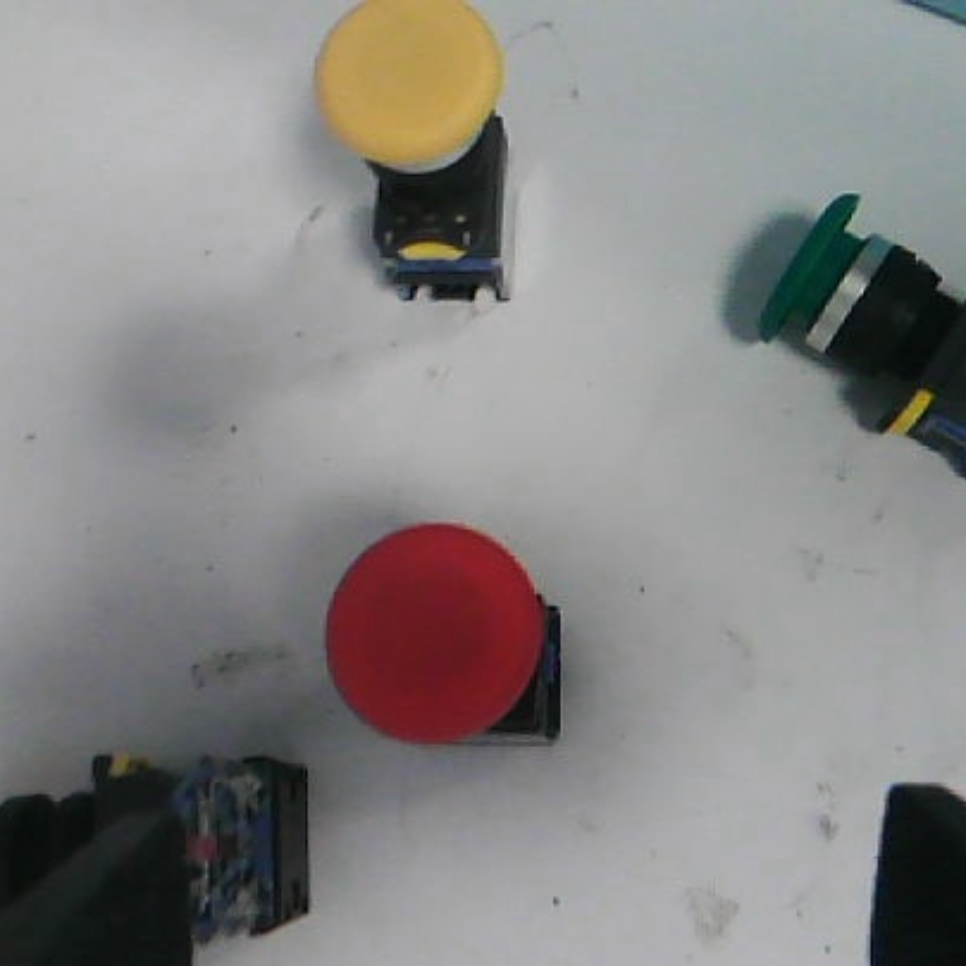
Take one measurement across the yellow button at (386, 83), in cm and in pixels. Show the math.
True size ≈ 3.6 cm
Endpoints: (316, 83), (502, 83)
Size in the image = 502 - 316 = 186 px
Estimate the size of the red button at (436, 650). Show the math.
True size ≈ 3.7 cm
Endpoints: (436, 525), (436, 740)
Size in the image = 740 - 525 = 215 px
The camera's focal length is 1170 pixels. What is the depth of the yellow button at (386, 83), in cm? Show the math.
Depth = focal length * true size / size in the image = 1170 * 3.6 / 186 = 22.6 cm
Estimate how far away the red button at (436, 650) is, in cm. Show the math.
Depth = focal length * true size / size in the image = 1170 * 3.7 / 215 = 20.1 cm
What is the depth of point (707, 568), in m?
0.274
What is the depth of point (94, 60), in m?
0.319
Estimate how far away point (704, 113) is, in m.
0.302
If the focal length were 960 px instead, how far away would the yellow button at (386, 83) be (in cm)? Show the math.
Depth = focal length * true size / size in the image = 960 * 3.6 / 186 = 18.6 cm
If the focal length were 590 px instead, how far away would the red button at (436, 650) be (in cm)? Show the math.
Depth = focal length * true size / size in the image = 590 * 3.7 / 215 = 10.2 cm
